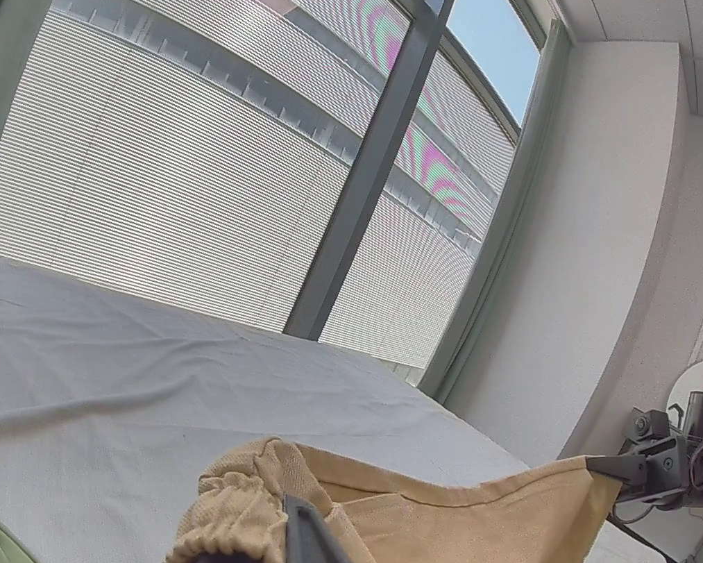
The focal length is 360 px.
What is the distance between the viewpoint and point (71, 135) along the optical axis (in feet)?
2.635

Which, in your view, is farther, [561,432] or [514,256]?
[514,256]

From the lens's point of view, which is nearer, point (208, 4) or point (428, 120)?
point (208, 4)

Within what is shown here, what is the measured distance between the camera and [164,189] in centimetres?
105.3

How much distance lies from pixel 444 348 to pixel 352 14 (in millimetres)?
1751

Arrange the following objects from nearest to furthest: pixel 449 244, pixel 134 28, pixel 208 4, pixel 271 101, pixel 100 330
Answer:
pixel 100 330, pixel 134 28, pixel 208 4, pixel 271 101, pixel 449 244

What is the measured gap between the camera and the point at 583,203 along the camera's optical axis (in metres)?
2.000

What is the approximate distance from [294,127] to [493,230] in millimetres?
1334

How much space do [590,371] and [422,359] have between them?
94.0 cm

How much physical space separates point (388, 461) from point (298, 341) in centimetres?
75.4

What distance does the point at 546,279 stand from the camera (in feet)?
6.619

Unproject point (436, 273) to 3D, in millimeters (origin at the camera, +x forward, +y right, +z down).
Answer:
(2027, 475, -45)

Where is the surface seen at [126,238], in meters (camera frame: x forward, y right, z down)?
(1.002, -0.709, -0.153)

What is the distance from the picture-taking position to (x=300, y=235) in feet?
4.938

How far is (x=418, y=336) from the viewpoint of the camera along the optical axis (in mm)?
2064

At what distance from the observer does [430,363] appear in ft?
6.898

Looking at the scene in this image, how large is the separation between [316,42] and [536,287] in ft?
5.560

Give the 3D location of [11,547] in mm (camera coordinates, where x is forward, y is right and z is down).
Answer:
(137, -232, 190)

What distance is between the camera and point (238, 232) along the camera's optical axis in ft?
4.230

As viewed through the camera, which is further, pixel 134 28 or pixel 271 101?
pixel 271 101

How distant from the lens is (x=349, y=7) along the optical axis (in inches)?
53.64

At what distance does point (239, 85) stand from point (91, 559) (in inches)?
52.65

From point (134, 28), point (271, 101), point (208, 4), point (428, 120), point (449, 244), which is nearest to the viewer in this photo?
point (134, 28)
